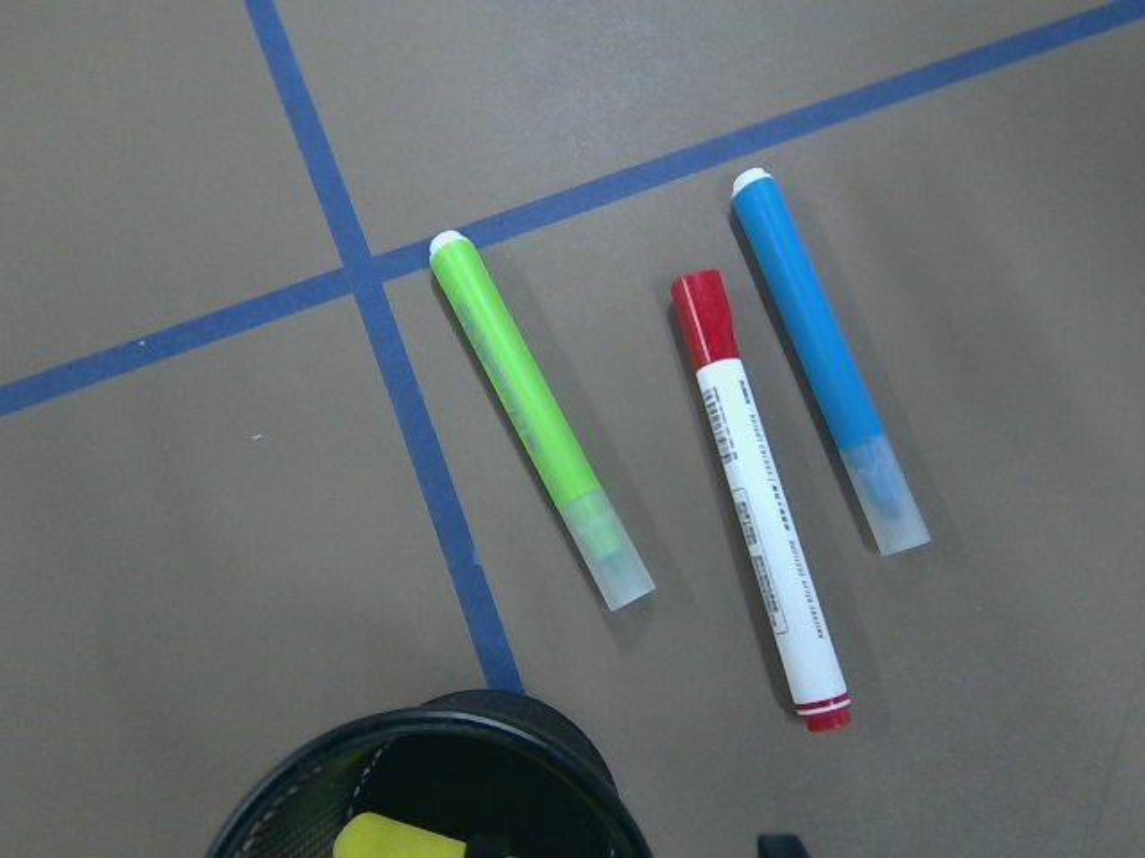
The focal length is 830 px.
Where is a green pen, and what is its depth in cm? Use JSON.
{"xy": [610, 555], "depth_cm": 24.9}
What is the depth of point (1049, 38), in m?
0.30
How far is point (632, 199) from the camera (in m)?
0.29
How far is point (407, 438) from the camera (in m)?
0.27
